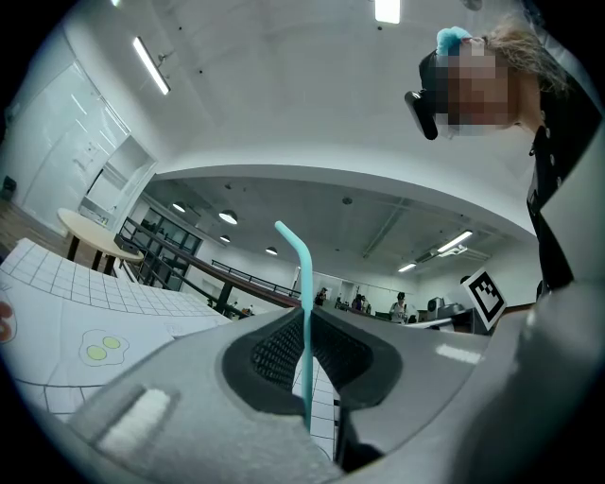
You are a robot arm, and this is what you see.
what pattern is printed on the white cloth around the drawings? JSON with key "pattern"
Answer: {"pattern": "grid"}
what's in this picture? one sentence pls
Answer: A fisheye wrist-camera view of a gripper with a bent teal straw at its center, in a bright indoor room with a printed cloth on the left and a person leaning in at the upper right.
How far back from the lens is point [388, 230] (feet)? Roughly is fine. Number only.
Answer: 13
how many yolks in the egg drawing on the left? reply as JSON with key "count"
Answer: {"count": 2}
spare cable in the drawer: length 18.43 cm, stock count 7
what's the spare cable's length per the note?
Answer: 18.43 cm
